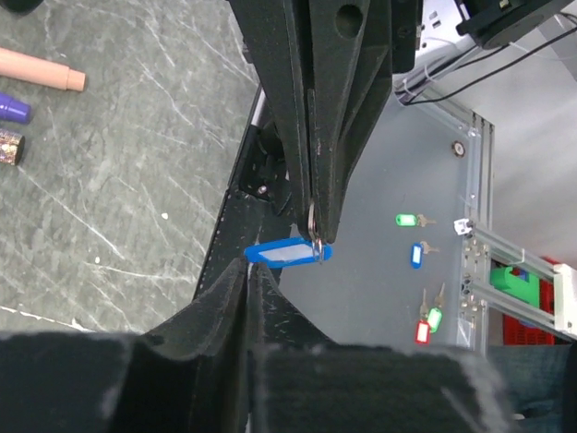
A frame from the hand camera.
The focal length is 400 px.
- Give me the range from the camera to the point at (78, 111). Use centimetres.
- 52.7 cm
- How far is it from the point at (331, 98) over to the point at (396, 28)? Use centimetres.
- 4.9 cm
- How far does the point at (275, 18) sit from the point at (337, 297)? Use centimetres.
- 57.0 cm
- How far away from the viewer does the point at (396, 28) sit? Use centimetres.
- 15.6 cm
